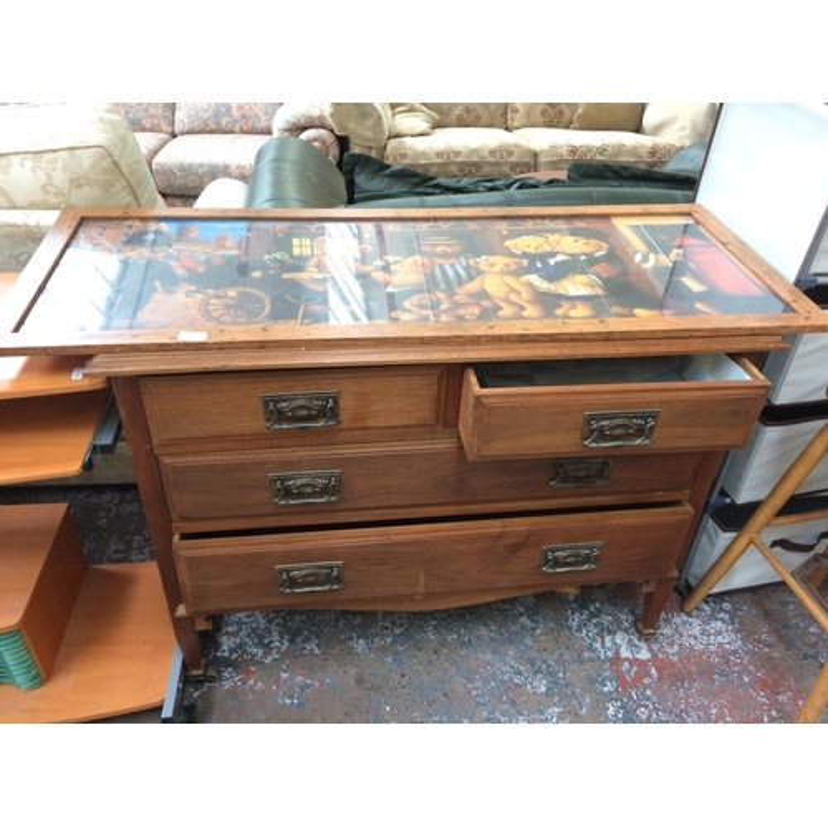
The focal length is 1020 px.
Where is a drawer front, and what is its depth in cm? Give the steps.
Pixel: (404, 484)
Opposite edges: (166, 484), (693, 474)
Apparent size = √((693 − 166)² + (484 − 474)²) = 527 px
Actual size ≈ 96.0 cm
Depth = focal length × actual size / apparent size = 1020 × 96.0 / 527 = 185.8 cm
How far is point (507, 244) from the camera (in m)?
1.959
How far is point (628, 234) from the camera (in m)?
2.018
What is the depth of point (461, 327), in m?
1.688
